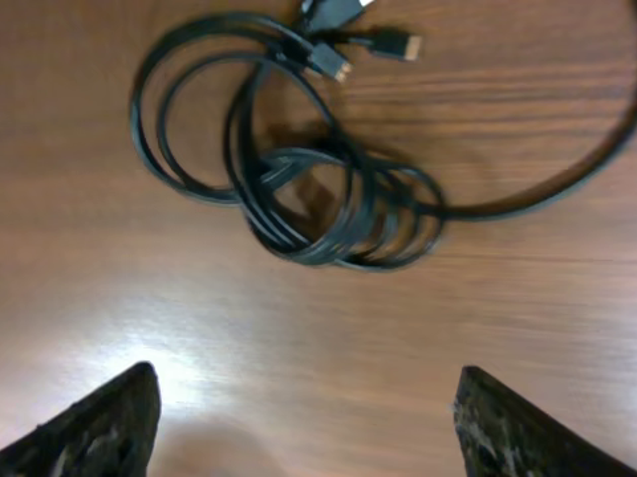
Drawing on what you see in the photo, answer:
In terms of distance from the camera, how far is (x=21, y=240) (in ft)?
1.23

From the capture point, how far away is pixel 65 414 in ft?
0.23

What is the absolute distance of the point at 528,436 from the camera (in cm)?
6.6

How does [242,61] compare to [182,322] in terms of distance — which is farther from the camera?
[182,322]

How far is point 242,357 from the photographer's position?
0.32 m

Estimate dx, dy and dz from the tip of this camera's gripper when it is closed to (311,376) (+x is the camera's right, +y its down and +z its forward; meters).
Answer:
(-0.003, 0.064, 0.212)

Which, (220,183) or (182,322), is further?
(182,322)

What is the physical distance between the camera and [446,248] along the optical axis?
26.1 centimetres

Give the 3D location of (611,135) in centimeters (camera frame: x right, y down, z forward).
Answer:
(15.2, -5.3, 22.4)

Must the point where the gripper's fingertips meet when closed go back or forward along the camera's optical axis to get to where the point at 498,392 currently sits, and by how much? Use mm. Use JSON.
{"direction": "back", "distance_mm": 17}

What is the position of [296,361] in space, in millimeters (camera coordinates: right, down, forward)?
(-16, 88, 308)

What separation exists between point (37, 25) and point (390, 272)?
1.085 ft

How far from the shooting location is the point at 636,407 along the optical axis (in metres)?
0.24

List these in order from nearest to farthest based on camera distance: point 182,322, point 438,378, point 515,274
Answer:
point 515,274, point 438,378, point 182,322

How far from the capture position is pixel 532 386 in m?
0.26

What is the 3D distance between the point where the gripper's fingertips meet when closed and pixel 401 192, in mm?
181

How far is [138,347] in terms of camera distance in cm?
35.4

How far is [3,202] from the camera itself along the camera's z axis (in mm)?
375

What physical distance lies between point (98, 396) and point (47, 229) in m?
0.35

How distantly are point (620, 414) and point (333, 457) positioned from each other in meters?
0.18

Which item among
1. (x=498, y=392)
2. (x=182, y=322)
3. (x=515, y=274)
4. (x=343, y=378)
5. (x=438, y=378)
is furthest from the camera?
(x=182, y=322)

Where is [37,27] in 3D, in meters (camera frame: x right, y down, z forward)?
(-0.220, -0.166, 0.330)

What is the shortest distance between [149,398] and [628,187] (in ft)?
0.81

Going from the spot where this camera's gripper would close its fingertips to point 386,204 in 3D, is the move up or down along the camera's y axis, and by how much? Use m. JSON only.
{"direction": "up", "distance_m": 0.055}

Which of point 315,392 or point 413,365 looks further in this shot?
point 315,392

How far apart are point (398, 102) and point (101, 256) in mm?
262

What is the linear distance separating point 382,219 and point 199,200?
134mm
